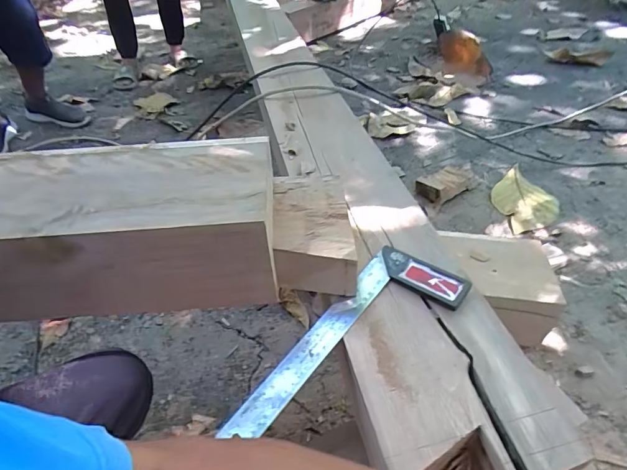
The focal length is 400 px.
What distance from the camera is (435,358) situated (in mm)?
422

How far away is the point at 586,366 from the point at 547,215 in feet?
1.53

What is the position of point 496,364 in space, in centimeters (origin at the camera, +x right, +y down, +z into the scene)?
(18.6, 13.2, 40.7)

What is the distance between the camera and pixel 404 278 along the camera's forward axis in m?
0.49

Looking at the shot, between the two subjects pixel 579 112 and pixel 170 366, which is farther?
pixel 579 112

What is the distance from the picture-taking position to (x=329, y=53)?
2020 mm

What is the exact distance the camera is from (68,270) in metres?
0.42

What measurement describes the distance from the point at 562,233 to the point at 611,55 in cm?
133.7

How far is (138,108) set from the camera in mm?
1715

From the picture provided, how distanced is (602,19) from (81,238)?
109.04 inches

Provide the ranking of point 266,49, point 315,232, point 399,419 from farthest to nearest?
point 266,49 → point 315,232 → point 399,419

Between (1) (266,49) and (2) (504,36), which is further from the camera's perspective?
(2) (504,36)

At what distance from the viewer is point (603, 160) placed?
126.7 cm

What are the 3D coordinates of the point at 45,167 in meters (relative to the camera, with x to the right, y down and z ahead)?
(-0.325, -0.082, 0.486)

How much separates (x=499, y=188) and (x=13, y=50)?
1757 mm

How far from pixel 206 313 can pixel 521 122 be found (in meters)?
1.30

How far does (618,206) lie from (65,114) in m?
1.99

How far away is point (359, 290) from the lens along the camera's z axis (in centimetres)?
48.9

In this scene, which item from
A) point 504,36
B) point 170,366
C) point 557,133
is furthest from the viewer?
point 504,36

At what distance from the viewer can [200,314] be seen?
0.89 meters

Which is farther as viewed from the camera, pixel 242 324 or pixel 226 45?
pixel 226 45

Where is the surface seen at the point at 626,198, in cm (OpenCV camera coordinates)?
(87.4, -10.2, 111.5)

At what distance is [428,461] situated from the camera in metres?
0.35
